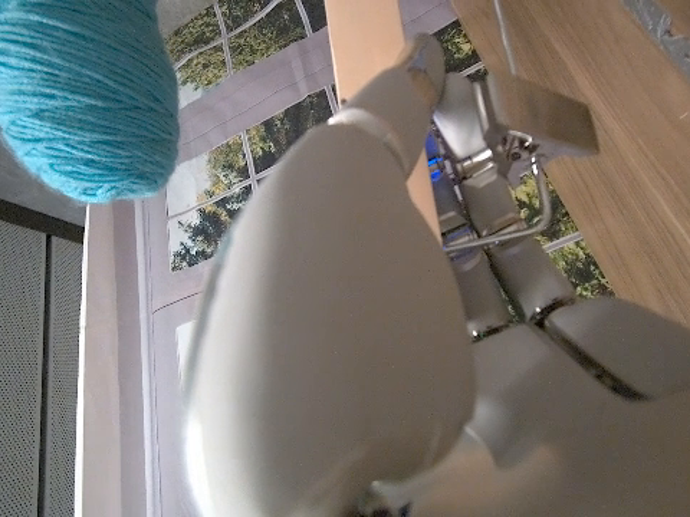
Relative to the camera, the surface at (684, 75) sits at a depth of 20.8 cm.
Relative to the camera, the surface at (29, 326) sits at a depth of 123.1 cm.
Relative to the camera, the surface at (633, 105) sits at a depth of 26.3 cm.
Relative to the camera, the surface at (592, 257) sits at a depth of 41.8 cm.
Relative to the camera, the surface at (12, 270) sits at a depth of 126.4 cm.
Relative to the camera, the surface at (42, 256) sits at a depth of 136.3 cm.
